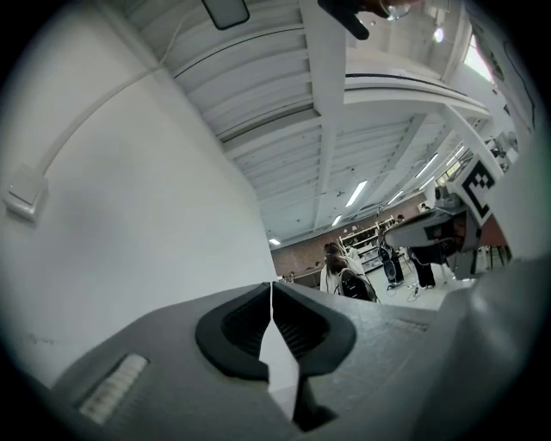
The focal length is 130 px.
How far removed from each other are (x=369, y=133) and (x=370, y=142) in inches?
10.26

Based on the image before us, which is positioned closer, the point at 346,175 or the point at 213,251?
the point at 213,251

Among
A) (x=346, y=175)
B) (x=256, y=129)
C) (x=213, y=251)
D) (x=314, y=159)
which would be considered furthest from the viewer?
(x=346, y=175)

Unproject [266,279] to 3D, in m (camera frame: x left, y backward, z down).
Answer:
(0.093, -1.370, 0.658)

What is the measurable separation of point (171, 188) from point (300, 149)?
1.720 m

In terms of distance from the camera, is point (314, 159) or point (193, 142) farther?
point (314, 159)

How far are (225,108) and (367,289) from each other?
2033mm

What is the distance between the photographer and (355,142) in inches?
70.30

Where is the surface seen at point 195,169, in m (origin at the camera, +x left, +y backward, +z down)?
(0.523, -0.743, -0.337)

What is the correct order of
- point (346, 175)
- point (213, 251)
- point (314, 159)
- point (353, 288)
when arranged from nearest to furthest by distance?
point (213, 251), point (353, 288), point (314, 159), point (346, 175)

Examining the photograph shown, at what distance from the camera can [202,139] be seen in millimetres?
926

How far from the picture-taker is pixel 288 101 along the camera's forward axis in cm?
104.4

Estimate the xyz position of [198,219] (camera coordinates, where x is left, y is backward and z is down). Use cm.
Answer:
(42.2, -66.0, -0.7)

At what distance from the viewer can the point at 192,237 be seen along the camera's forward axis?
57.6 cm

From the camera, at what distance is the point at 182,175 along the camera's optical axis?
62.0cm

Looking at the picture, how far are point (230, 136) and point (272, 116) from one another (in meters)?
0.503

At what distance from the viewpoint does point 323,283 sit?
1.182 meters

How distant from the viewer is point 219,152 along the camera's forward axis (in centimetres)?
120.3

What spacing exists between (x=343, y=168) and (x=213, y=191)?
251.2 cm

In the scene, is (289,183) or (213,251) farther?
(289,183)

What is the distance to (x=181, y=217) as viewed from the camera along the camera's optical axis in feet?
1.776

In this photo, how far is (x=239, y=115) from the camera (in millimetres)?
1070

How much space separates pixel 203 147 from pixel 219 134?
0.412m
